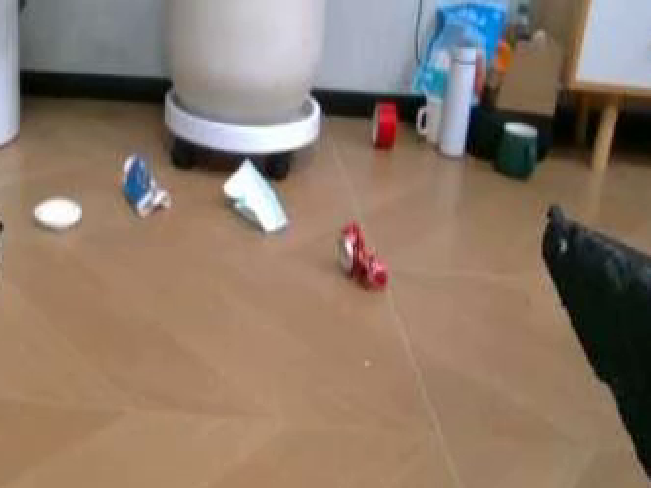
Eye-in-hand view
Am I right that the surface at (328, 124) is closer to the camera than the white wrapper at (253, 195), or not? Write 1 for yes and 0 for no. 0
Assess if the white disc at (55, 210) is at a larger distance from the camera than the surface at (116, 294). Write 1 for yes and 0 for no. 1
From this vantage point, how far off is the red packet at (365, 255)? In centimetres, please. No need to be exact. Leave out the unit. 116
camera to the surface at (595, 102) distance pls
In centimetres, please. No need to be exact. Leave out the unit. 189
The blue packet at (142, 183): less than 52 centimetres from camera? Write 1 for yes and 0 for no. 0
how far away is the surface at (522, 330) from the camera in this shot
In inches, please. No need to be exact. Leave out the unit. 45
